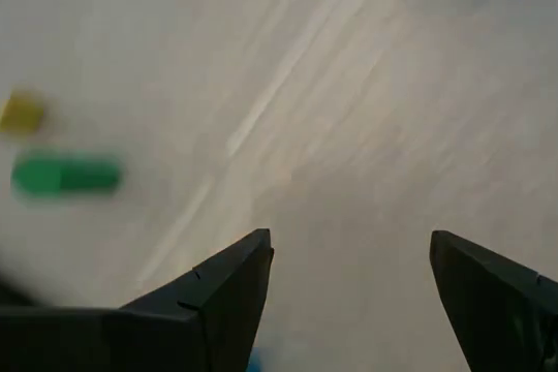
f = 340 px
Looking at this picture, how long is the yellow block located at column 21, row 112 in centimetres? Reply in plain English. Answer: Somewhere around 3.4 cm.
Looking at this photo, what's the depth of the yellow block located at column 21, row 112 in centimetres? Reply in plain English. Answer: Somewhere near 23.9 cm.
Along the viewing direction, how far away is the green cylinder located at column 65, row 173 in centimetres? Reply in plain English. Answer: I'd estimate 20.3 cm.
